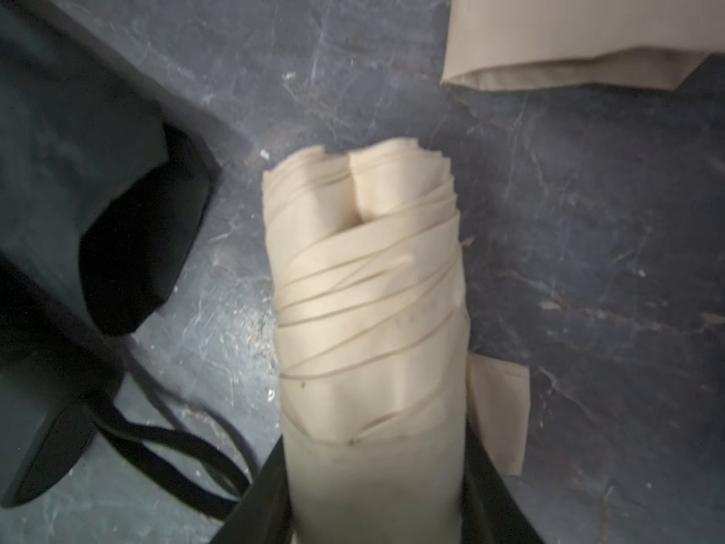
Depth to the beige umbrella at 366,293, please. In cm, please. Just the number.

6.0

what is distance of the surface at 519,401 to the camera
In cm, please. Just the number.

10.4

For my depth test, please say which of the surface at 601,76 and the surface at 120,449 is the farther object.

surface at 120,449

